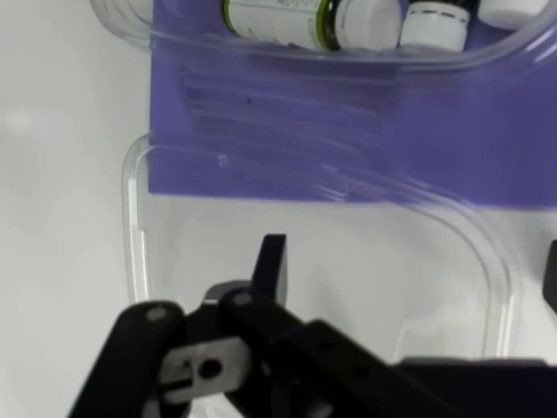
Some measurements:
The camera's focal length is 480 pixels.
In this frame rotated by 180 degrees, is the bottle at <319, 17> to the right or left of the lid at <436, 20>?
Options: left | right
right
Measuring sideways from the lid, which edge of the frame, right or left, could a ruler reach only in the longest distance?
Options: left | right
left
